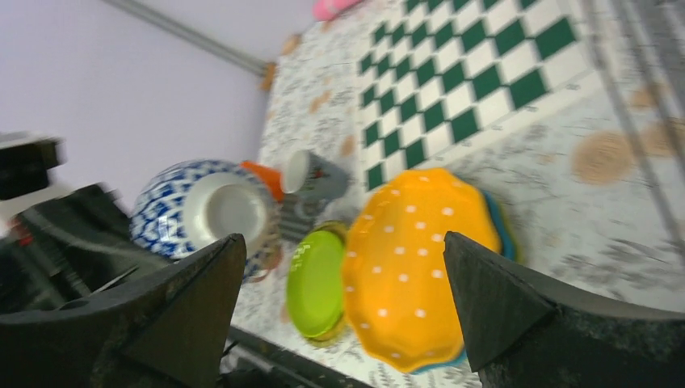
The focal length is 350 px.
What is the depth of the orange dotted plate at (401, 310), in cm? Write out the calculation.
True size ≈ 18.9 cm
Opposite edges: (380, 359), (449, 173)
Apparent size = sqrt((449 - 380)^2 + (359 - 173)^2) = 198 px
Depth = focal length * true size / apparent size = 350 * 18.9 / 198 = 33.4 cm
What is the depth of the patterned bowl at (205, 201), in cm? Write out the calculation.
True size ≈ 10.5 cm
Opposite edges: (140, 194), (277, 231)
Apparent size = sqrt((277 - 140)^2 + (231 - 194)^2) = 142 px
Depth = focal length * true size / apparent size = 350 * 10.5 / 142 = 25.9 cm
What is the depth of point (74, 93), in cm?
73.9
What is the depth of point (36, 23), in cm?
71.3
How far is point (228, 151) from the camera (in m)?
0.937
